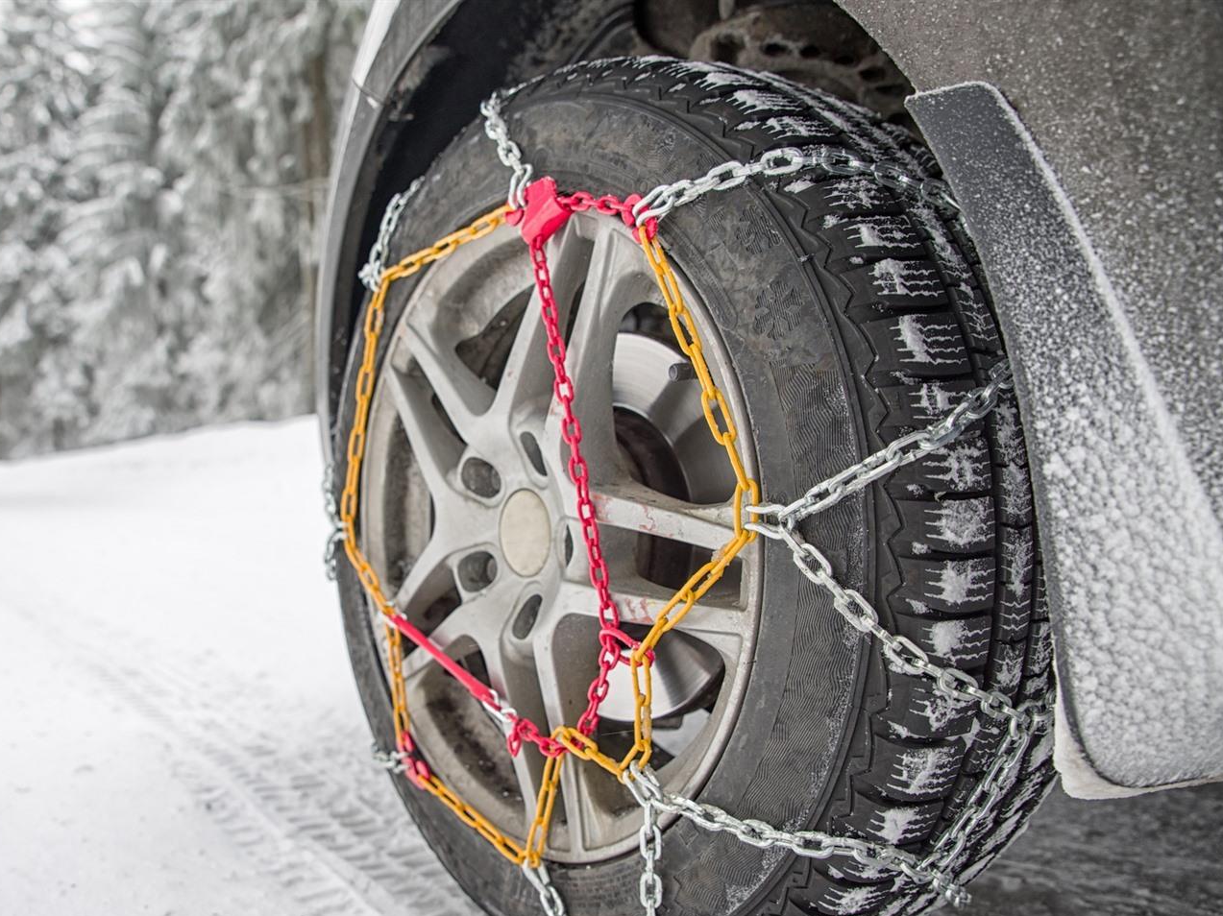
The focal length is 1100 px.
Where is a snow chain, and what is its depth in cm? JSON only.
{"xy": [640, 655], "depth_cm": 74.0}
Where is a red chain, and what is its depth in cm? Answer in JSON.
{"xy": [578, 472], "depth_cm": 77.6}
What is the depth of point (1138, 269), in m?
0.512
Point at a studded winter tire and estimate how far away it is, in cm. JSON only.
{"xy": [765, 637], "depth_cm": 67.3}
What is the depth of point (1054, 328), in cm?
54.1
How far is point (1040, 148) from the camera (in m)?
0.536
